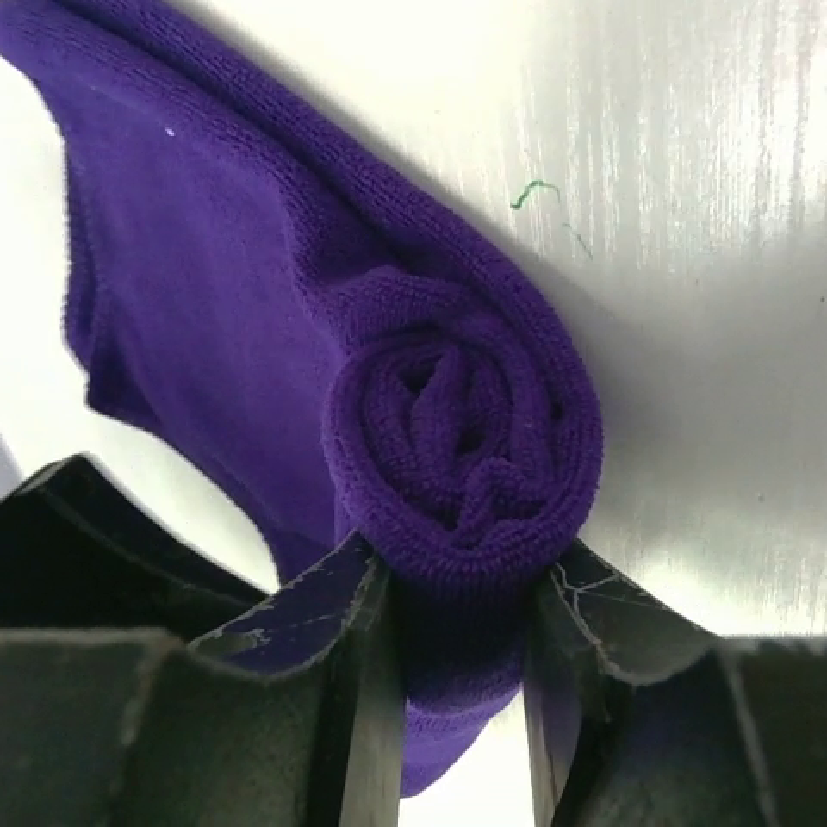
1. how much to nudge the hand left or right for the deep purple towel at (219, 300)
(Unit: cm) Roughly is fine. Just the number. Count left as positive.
6
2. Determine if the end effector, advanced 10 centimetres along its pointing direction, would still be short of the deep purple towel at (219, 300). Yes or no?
No.
